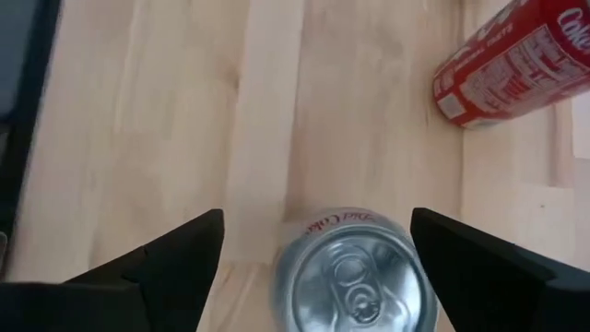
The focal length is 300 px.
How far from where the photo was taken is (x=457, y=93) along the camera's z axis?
8.33 inches

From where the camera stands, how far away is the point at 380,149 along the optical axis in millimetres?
233

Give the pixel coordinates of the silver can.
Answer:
(355, 271)

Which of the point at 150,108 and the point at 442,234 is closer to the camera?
the point at 442,234

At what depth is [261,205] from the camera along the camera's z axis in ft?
0.732

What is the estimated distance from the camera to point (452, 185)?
23.1 cm

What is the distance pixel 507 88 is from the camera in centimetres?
17.6

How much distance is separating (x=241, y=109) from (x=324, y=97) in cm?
6.6

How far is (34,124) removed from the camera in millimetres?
224

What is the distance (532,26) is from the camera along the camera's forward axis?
0.480 ft

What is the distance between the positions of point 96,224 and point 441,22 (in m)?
0.315

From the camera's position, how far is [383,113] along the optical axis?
0.236 meters

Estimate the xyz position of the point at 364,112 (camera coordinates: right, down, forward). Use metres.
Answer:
(0.057, -0.043, 0.236)

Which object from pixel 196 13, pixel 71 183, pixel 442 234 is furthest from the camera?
pixel 196 13

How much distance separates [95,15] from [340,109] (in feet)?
0.689

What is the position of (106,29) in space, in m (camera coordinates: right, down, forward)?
(-0.148, -0.110, 0.236)

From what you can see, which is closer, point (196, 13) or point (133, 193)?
point (133, 193)

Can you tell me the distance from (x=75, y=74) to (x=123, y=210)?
0.375ft
